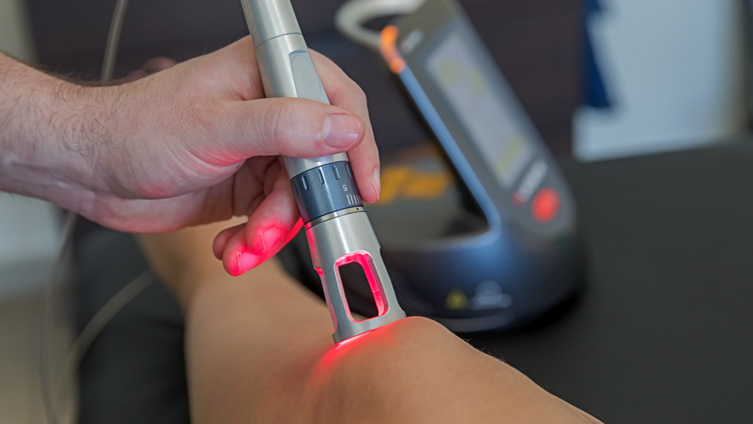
the gray button on handpiece at pixel (306, 77) distance to camera: 405 mm
breadth of the gray button on handpiece at pixel (306, 77): 9 mm
